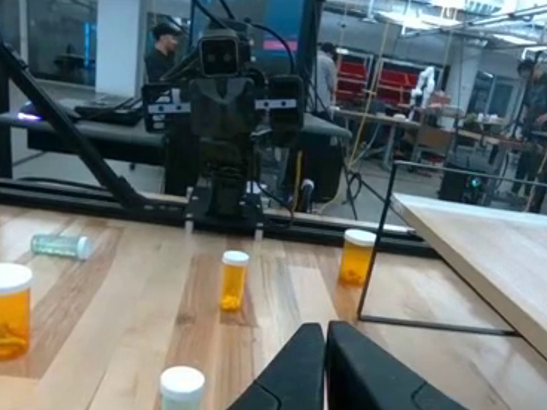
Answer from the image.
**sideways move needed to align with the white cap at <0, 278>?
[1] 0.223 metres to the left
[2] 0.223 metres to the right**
[1]

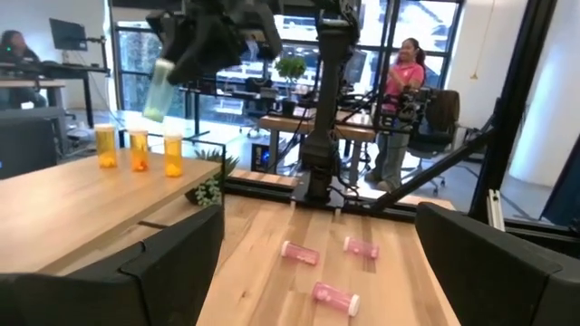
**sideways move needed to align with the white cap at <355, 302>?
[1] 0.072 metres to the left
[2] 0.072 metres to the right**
[2]

